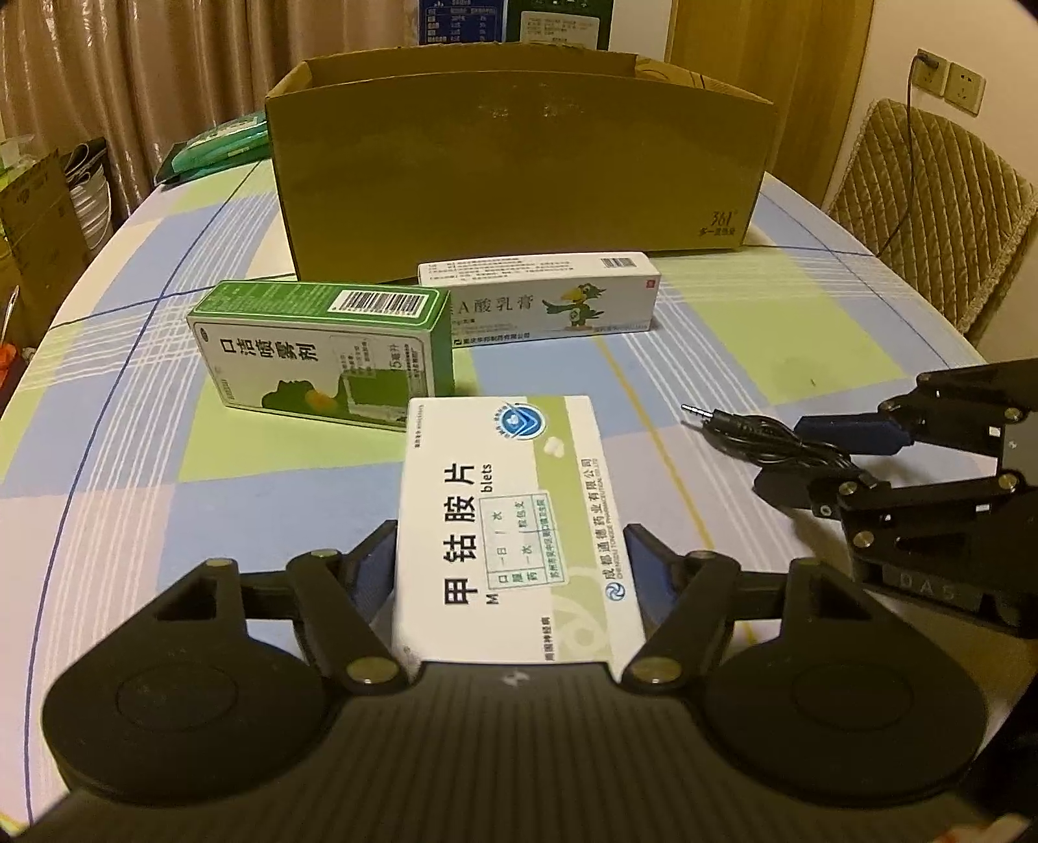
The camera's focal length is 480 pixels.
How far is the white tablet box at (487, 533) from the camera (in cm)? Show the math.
True size: about 6.6 cm
Edge pixels: (398, 532), (622, 537)
Size in pixels = sqrt((622 - 398)^2 + (537 - 532)^2) = 224 px
Depth = focal length * true size / size in pixels = 480 * 6.6 / 224 = 14.1 cm
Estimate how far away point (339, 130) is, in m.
0.201
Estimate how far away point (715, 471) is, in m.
0.196
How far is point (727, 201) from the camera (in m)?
0.308
